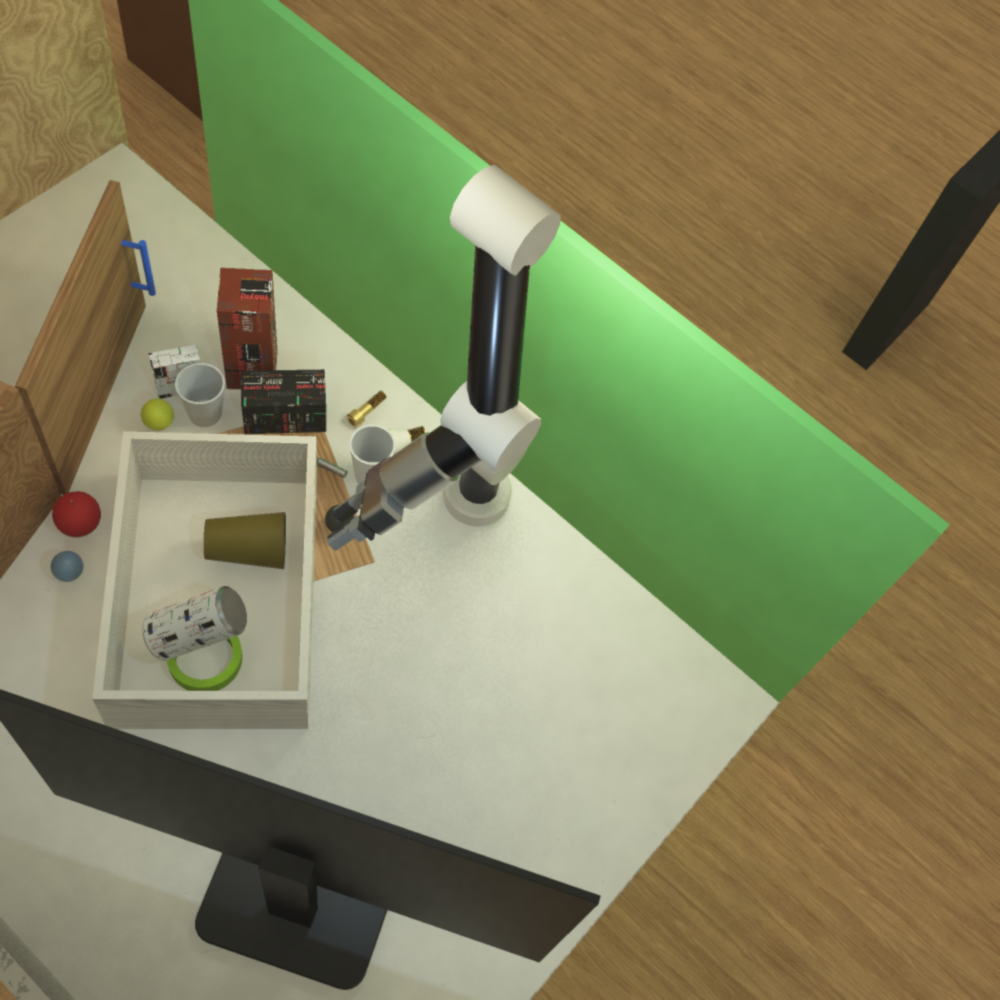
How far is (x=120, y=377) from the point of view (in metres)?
1.910

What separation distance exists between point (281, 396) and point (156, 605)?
1.130ft

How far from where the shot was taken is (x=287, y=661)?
1.730 m

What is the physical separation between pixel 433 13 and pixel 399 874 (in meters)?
2.496

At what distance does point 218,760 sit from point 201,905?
18.5 cm

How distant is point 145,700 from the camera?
156.8cm

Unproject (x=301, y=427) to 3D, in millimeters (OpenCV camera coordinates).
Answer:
(-294, -107, 1887)

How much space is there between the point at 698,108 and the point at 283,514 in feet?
6.183

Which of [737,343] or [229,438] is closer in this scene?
[229,438]

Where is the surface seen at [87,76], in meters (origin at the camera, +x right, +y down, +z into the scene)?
(-0.633, -0.650, 1.954)

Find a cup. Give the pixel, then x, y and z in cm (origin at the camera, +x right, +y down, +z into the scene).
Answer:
[247,540], at (-34.3, 5.5, 172.9)

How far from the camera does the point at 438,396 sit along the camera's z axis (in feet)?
7.667

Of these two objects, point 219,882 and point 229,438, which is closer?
point 219,882

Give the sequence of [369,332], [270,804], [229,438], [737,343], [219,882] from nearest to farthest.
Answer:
1. [270,804]
2. [219,882]
3. [229,438]
4. [369,332]
5. [737,343]

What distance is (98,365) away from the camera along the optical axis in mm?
1812

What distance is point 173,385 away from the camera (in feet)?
6.169

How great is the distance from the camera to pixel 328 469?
1868 millimetres

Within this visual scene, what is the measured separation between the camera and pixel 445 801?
5.486 feet

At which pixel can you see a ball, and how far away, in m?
[67, 566], 1.718 m
